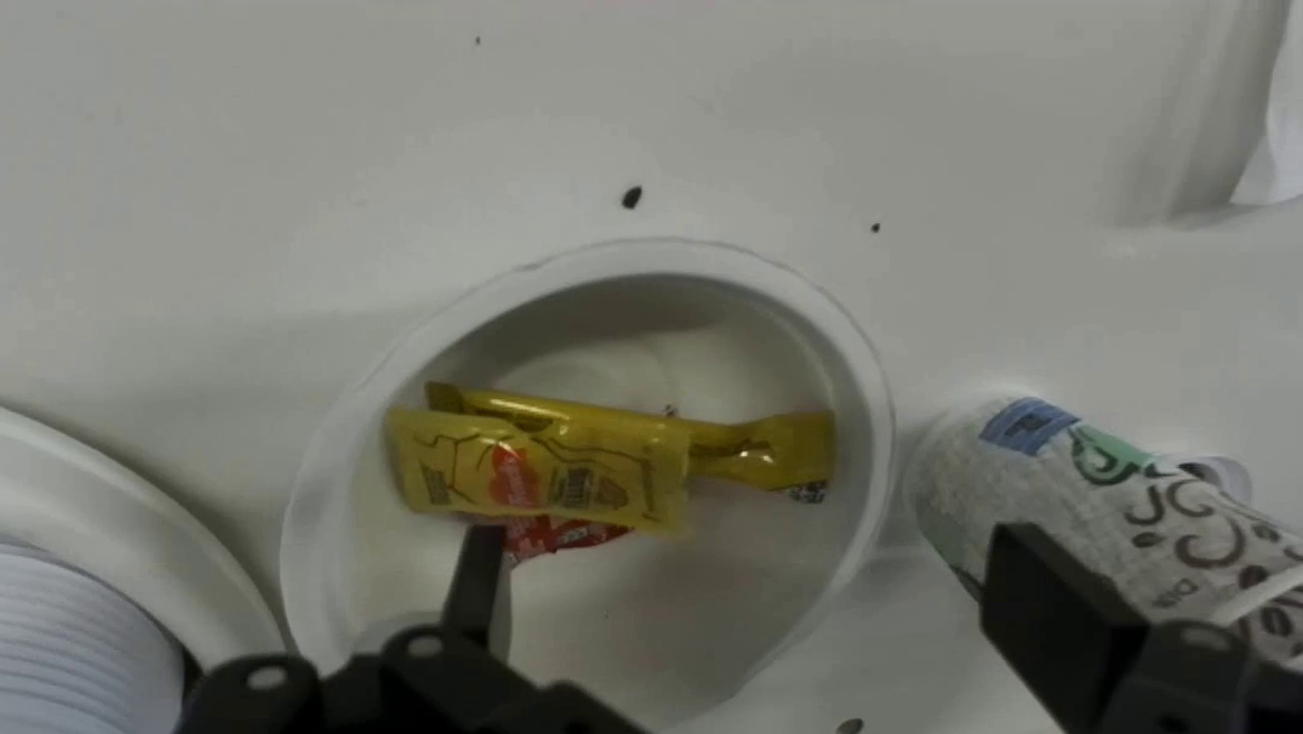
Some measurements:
How long is the yellow packet at 571,468 in actual size?
a) 47.6 centimetres
b) 7.7 centimetres
c) 25.9 centimetres
d) 14.1 centimetres
b
What distance separates the yellow packet at 571,468 from the white bowl at 641,325?
a) 17.7 centimetres
b) 2.3 centimetres
c) 4.5 centimetres
d) 8.9 centimetres
c
